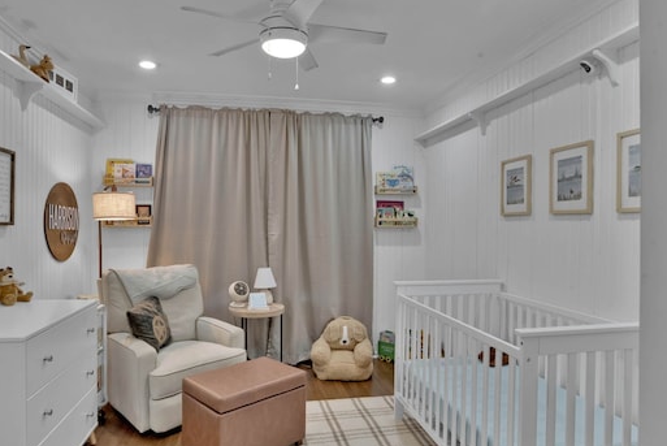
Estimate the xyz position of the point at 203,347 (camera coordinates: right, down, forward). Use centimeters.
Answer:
(-90, 86, 290)

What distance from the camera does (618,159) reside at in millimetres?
2165

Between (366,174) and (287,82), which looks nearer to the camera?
(287,82)

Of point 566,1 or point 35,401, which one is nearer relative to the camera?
point 35,401

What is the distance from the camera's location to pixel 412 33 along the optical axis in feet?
8.79

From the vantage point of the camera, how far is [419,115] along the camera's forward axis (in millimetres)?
4362

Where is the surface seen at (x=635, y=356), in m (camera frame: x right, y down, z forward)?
(1.21, 0.54, 1.75)

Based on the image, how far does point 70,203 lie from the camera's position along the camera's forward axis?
328 cm

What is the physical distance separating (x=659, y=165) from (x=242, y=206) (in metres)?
3.55

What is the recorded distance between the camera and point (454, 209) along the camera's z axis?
381 centimetres

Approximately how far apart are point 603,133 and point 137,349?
2.90 m

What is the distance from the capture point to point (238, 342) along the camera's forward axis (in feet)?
9.89

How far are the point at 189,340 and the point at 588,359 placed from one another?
2.60m

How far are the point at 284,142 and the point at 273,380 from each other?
2.31m

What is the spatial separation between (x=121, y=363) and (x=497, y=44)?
10.4 feet

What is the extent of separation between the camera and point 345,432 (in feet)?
8.80

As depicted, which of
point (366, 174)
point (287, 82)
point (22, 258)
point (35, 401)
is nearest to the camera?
point (35, 401)

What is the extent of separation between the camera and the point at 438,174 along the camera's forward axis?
161 inches

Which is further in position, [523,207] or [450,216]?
[450,216]

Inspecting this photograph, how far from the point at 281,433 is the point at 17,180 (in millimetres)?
2163

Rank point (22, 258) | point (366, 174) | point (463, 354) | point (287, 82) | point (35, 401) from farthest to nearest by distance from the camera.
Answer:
point (366, 174) → point (287, 82) → point (22, 258) → point (463, 354) → point (35, 401)

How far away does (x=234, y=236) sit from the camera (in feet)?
12.7

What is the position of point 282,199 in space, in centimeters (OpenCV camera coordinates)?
(-47, -22, 397)
